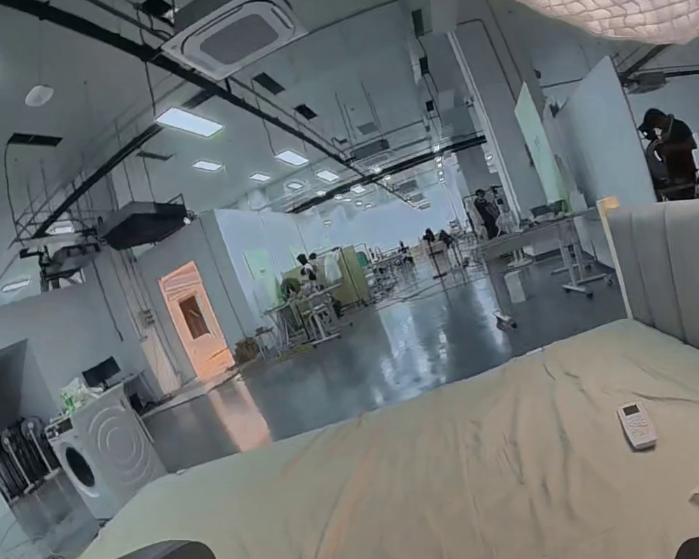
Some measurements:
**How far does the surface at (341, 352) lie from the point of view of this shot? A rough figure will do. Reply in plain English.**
Looking through the camera, the surface at (341, 352) is about 5.0 metres away.

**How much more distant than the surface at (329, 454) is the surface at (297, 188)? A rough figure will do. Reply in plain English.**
From the camera, the surface at (297, 188) is more distant than the surface at (329, 454) by 6.8 metres.

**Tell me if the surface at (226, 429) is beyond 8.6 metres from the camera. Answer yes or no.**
no

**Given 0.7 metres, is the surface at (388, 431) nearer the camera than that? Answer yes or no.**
no

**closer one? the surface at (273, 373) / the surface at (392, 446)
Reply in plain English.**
Between the surface at (273, 373) and the surface at (392, 446), the lens is nearest to the surface at (392, 446).

